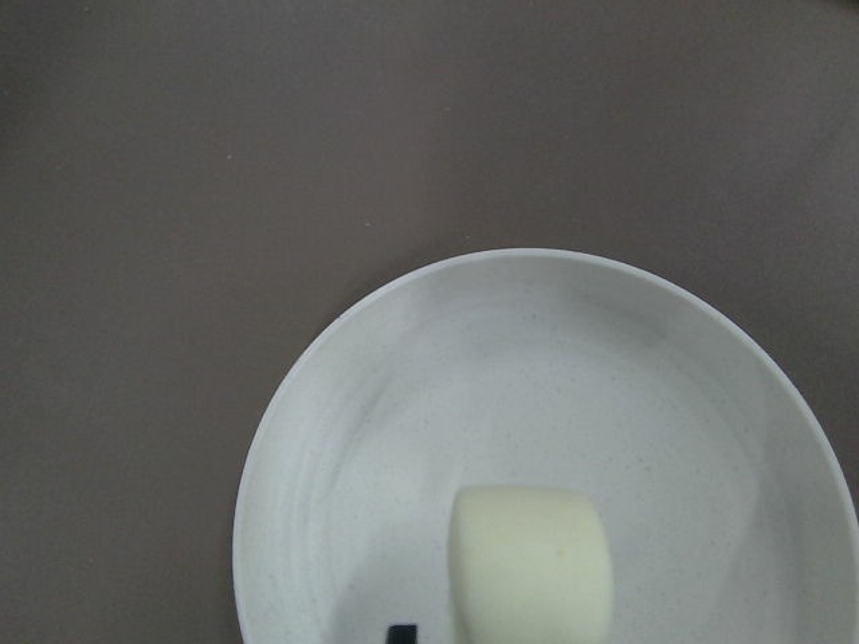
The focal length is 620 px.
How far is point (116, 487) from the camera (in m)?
0.269
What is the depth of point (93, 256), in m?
0.295
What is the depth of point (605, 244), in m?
0.235
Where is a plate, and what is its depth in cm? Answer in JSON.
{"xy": [520, 365], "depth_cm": 22.8}
